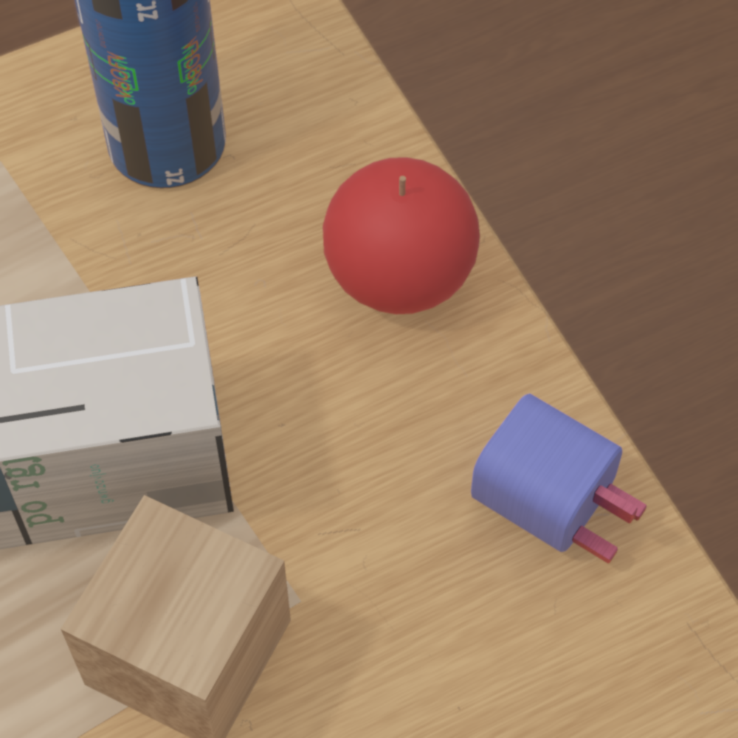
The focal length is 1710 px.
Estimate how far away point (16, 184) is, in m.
0.757
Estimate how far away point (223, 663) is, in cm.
58.6
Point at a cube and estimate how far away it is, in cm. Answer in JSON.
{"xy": [179, 621], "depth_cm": 59.4}
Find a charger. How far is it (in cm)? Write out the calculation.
Location: (552, 477)
Opposite edges: (491, 438), (629, 523)
Size in pixels = √((629 − 491)² + (523 − 438)²) = 162 px
Actual size ≈ 6.2 cm
Depth = focal length × actual size ÷ size in pixels = 1710 × 6.2 ÷ 162 = 65.4 cm
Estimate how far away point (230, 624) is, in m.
0.593
